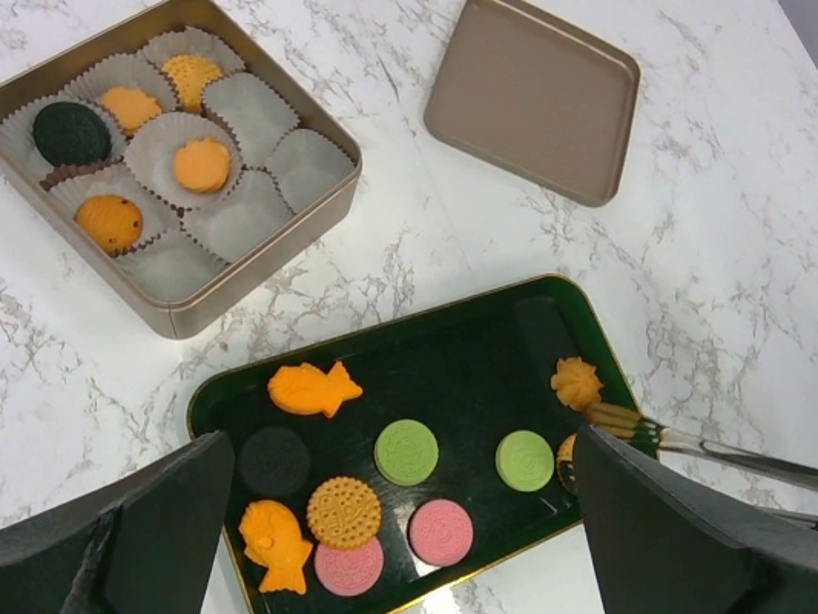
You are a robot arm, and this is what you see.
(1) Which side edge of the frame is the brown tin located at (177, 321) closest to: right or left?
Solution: left
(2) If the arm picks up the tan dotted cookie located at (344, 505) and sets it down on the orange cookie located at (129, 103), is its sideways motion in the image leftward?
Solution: yes
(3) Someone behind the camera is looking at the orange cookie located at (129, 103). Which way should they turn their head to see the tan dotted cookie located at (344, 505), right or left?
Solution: right
